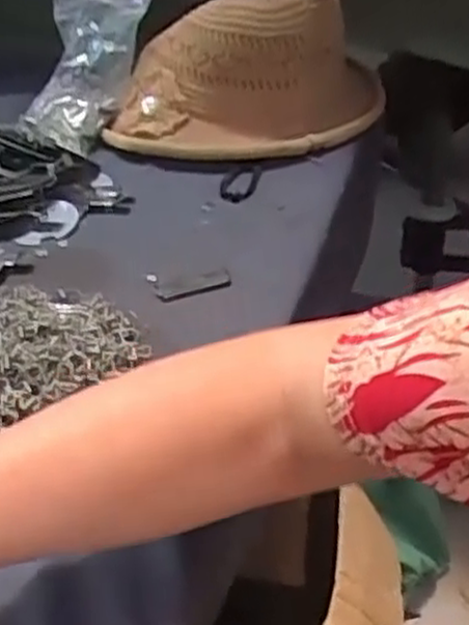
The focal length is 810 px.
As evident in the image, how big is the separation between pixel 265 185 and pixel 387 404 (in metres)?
0.394

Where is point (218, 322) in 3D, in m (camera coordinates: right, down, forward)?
(-0.011, 0.008, 0.567)

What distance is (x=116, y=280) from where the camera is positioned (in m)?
0.569

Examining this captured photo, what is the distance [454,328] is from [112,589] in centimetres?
19.1

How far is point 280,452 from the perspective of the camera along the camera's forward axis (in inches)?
13.26

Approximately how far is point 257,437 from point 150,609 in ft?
0.321

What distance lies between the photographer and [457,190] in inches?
44.58

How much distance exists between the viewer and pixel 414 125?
3.225 ft

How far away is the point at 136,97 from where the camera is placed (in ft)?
2.382

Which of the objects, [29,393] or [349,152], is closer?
[29,393]

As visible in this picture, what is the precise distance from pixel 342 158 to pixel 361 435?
434 millimetres

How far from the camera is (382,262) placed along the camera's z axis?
3.728ft

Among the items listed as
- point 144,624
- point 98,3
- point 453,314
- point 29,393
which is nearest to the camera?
point 453,314

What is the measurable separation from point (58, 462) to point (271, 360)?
3.85 inches

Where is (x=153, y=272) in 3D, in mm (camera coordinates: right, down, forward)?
(-58, -28, 577)

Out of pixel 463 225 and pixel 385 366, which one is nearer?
pixel 385 366

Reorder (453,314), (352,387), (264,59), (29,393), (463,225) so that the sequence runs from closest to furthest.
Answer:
(453,314) → (352,387) → (29,393) → (264,59) → (463,225)

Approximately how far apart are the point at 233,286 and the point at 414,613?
0.520 meters

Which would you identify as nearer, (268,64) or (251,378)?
(251,378)

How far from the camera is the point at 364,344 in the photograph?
12.45 inches

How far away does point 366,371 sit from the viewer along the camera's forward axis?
0.307 m

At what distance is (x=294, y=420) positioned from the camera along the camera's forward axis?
0.332 meters

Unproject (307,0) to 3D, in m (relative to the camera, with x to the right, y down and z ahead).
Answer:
(0.056, -0.238, 0.634)
